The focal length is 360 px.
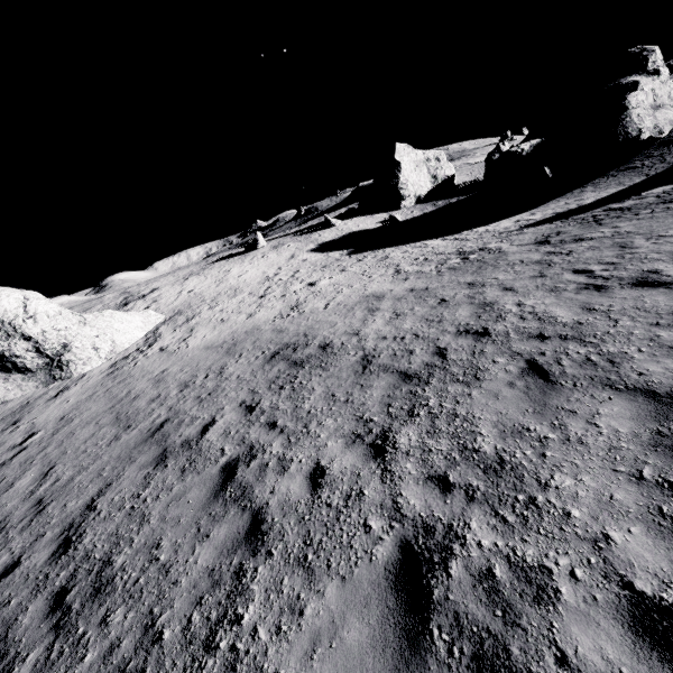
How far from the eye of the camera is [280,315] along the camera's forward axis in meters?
16.9

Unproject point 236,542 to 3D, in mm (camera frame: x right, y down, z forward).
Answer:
(-1417, 2905, 5122)

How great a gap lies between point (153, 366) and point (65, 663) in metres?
12.1

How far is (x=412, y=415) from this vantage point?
635 centimetres

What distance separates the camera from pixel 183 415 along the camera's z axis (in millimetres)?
9929

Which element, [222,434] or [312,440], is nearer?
[312,440]

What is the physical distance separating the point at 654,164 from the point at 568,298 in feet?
82.8

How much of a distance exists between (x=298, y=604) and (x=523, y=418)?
3814mm

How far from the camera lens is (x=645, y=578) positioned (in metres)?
3.00

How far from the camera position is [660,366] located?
17.0 feet

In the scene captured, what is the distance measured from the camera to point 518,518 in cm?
390

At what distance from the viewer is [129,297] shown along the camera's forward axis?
30.9 metres

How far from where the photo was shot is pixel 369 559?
411 centimetres

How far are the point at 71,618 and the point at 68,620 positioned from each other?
3cm

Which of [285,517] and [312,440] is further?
[312,440]

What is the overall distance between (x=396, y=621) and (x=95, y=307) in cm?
3405

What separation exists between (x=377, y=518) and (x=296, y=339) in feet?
29.0

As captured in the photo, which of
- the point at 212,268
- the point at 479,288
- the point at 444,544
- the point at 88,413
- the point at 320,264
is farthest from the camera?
the point at 212,268

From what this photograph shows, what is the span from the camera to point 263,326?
15918 millimetres

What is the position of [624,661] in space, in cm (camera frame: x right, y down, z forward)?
(208, 235, 261)

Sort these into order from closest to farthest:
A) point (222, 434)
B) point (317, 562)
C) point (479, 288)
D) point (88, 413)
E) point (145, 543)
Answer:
point (317, 562) → point (145, 543) → point (222, 434) → point (479, 288) → point (88, 413)

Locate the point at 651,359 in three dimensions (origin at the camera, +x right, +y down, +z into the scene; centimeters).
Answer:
(476, 35, 539)

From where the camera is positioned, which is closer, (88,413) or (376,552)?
(376,552)
